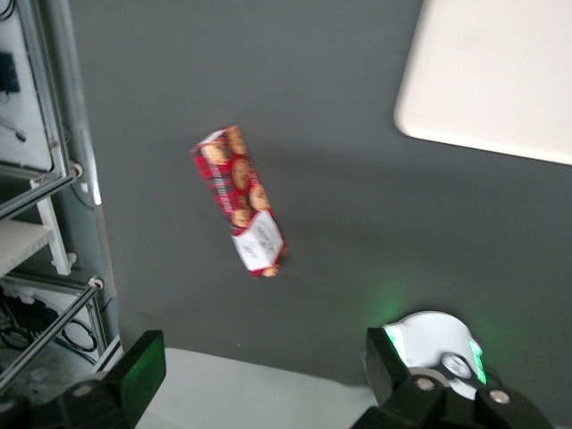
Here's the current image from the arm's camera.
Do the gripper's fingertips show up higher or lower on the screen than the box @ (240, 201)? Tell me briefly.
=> In the picture, the gripper's fingertips appear lower than the box @ (240, 201).
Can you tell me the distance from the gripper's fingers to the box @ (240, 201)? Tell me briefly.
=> I estimate 14.7 inches.
